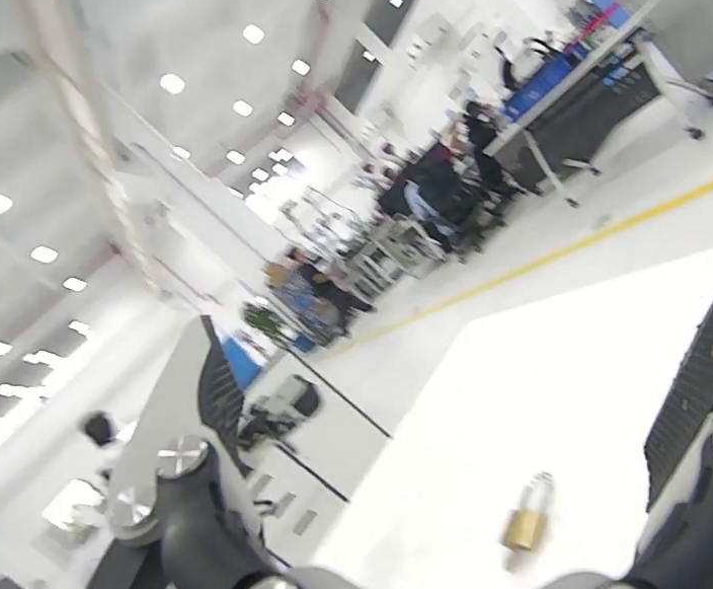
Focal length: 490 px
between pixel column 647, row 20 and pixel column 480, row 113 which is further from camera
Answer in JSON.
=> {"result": "pixel column 480, row 113"}
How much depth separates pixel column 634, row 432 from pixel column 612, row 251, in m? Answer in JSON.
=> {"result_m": 1.90}
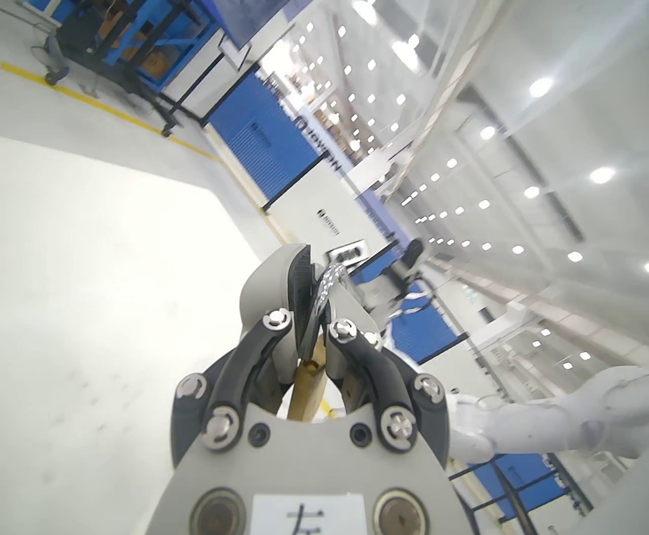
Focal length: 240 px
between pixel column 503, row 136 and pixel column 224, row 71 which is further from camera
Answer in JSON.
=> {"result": "pixel column 503, row 136"}
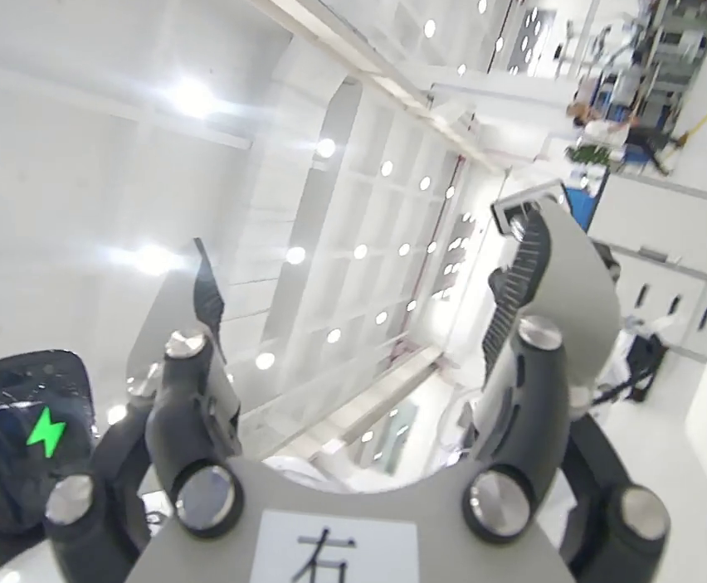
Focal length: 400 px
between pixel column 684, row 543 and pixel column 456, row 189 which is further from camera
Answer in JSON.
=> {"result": "pixel column 456, row 189"}
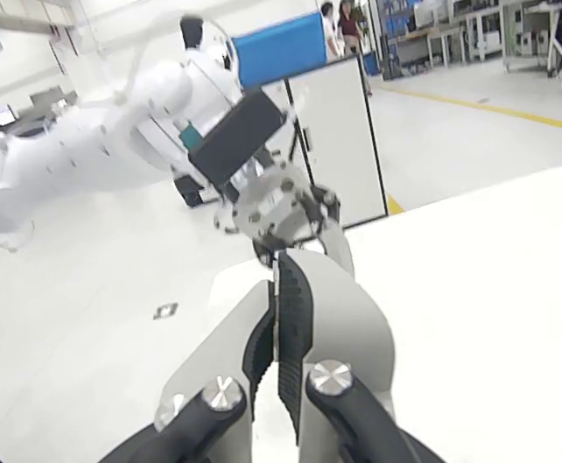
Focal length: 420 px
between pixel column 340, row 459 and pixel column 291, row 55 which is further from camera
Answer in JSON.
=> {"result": "pixel column 291, row 55"}
